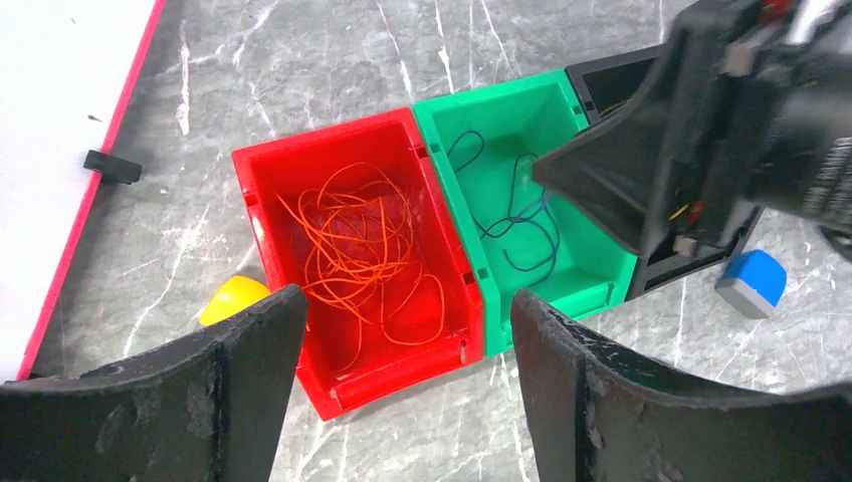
Query: If the camera pans left, does the blue eraser leave the frame later or earlier than whatever is at the centre right now?
Result: Earlier.
Query: If the blue eraser were knocked straight sideways toward the farther of the photo's left and right edges, which edge would it head for, left or right?
Result: Left.
Query: Is it true that the part of the whiteboard at (69, 39) is anywhere but the right half of the image?
Result: Yes.
